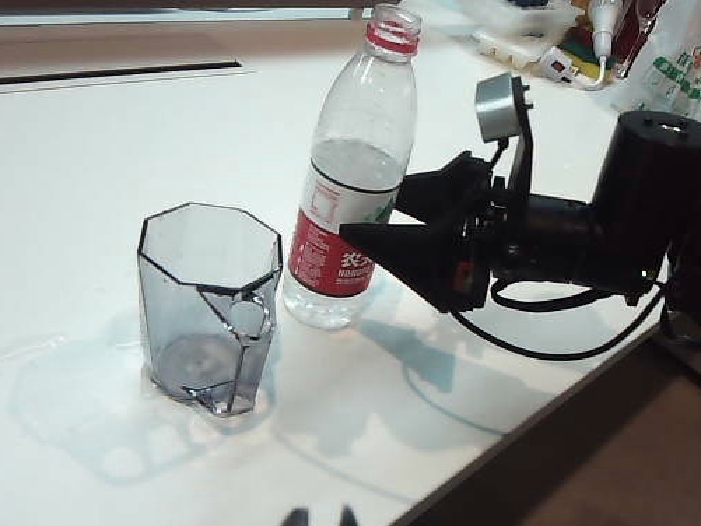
From where this photo was taken, how far away is the spot at pixel (365, 276)? 46.3 cm.
Which is at a greater distance from the camera, the spot at pixel (648, 192) or the spot at pixel (472, 125)? The spot at pixel (472, 125).
What's the range from the camera to the spot at pixel (448, 231)? 37.4 cm.
Estimate the camera's range to the spot at pixel (612, 55). 120.1 cm.
camera to the spot at pixel (122, 402) distance pls 38.9 cm.
How far off is the spot at pixel (612, 55) from the spot at pixel (448, 231)? 101.0 cm.
